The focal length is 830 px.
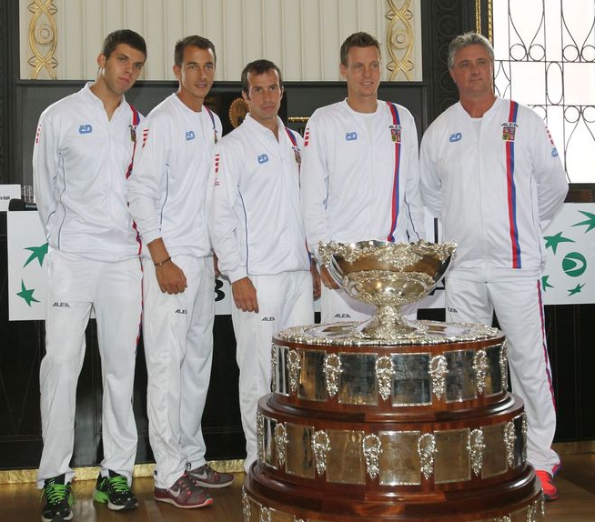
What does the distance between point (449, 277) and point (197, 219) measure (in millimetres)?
1008

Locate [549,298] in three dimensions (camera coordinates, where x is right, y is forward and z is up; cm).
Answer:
(116, 381, -17)

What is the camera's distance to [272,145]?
127 inches

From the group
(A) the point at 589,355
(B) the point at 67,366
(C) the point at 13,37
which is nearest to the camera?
(B) the point at 67,366

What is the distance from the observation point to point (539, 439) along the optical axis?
3.18 metres

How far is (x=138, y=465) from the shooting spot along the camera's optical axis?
365cm

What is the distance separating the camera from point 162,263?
312 centimetres

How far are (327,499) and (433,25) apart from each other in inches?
163

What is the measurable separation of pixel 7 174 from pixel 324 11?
2225 millimetres

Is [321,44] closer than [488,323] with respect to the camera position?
No

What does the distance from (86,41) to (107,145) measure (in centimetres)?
221

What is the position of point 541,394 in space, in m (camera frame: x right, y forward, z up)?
(0.93, 3.18, -0.51)

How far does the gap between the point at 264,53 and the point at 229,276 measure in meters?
2.57

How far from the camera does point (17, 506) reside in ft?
10.6

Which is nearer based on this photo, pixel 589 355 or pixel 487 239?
pixel 487 239

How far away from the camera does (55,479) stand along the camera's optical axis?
3.07 m

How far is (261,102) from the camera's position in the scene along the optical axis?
10.5 feet

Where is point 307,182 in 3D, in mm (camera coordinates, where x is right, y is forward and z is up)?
(39, 3120, 296)

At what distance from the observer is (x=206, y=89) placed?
334cm

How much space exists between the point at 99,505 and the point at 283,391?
60.7 inches

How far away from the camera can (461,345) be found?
6.14 ft

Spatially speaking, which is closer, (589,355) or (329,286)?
(329,286)

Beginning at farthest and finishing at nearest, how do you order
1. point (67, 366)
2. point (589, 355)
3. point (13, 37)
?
point (13, 37)
point (589, 355)
point (67, 366)
